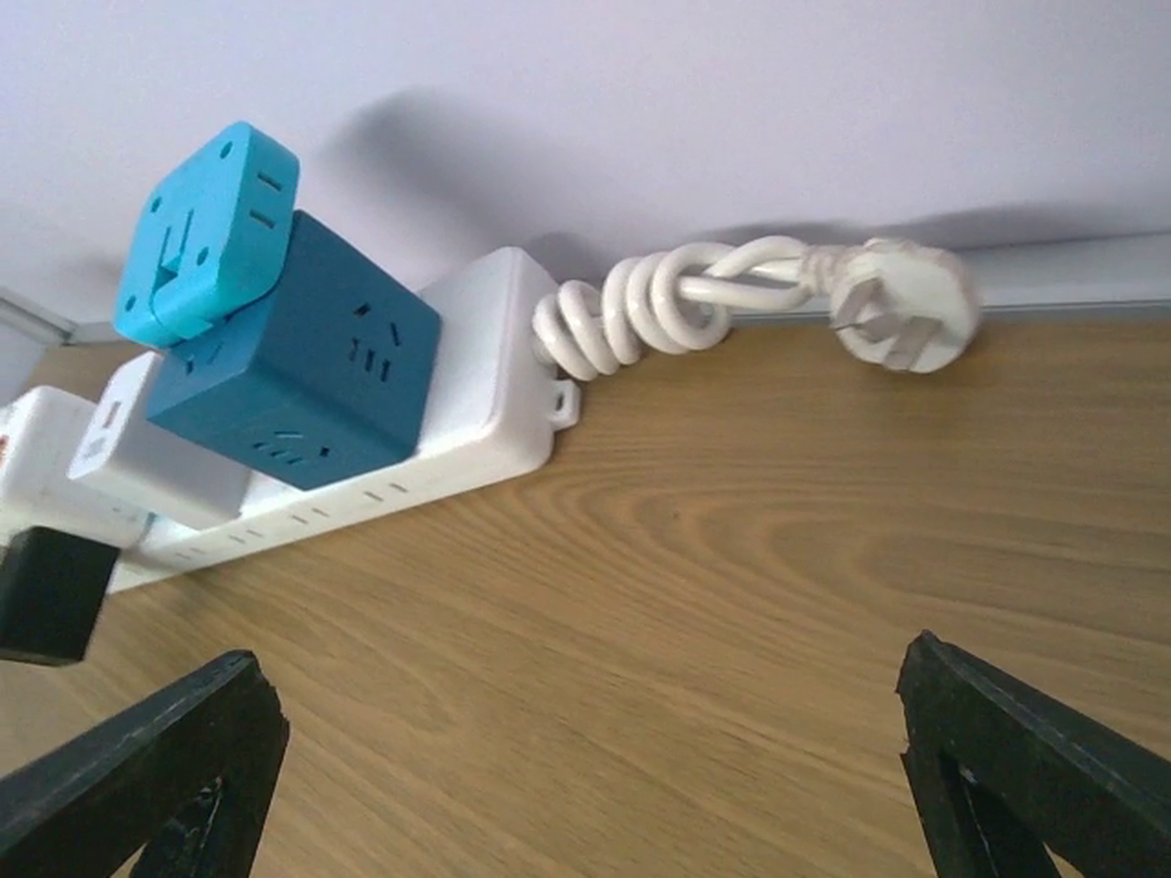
Which is bigger in real life, the blue cube at (306, 388) or the small white plug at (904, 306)? blue cube
To get the small white plug over to the small white charger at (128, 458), would it have to go right or left in the image? left
To get the small white plug onto the small white charger, is the required image direction down or up? down
